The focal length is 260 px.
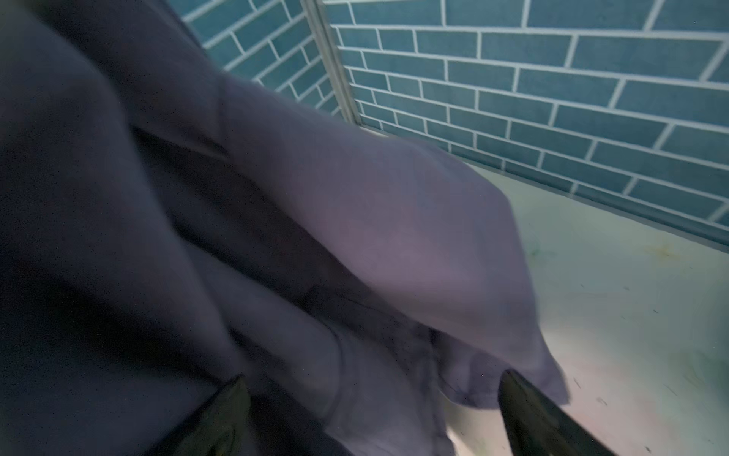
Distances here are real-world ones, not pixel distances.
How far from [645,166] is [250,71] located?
0.659 meters

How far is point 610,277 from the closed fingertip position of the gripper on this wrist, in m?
0.421

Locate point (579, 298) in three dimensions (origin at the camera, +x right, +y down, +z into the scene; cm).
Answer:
(28.7, 7.9, 35.0)

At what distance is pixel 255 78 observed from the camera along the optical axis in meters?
0.506

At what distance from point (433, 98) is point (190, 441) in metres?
0.598

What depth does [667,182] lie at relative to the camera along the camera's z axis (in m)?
0.347

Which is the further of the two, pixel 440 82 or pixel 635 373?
pixel 440 82

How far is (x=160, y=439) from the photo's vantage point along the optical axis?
7.4 cm

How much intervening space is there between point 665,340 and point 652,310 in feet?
0.112

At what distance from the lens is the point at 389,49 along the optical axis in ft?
1.725

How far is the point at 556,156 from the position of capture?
0.433 meters

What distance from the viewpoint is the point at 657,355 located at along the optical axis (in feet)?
0.970

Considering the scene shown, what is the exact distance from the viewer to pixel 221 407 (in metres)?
0.076

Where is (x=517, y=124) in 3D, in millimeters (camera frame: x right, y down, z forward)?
(256, -182, 444)

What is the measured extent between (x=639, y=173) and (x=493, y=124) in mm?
222

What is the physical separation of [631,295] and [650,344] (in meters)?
0.058

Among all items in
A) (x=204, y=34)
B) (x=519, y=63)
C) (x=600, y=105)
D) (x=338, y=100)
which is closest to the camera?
(x=600, y=105)

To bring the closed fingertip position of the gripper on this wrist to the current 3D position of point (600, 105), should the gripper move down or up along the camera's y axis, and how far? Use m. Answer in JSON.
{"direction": "up", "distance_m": 0.215}

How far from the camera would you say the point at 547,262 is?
387 mm

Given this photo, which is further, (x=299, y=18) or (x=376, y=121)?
(x=376, y=121)

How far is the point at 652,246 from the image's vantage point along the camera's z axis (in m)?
0.358

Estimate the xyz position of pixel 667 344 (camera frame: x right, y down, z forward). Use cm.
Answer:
(34.9, 11.7, 29.9)

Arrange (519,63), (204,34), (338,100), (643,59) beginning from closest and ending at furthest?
(643,59) < (519,63) < (204,34) < (338,100)

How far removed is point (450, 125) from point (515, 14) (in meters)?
0.218

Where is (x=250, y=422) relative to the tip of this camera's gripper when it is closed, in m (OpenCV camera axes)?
(-0.049, 0.023, 0.014)

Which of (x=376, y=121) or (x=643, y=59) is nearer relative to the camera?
(x=643, y=59)

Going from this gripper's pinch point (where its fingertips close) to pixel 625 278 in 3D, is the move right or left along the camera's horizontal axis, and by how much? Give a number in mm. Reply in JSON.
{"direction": "right", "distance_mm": 349}
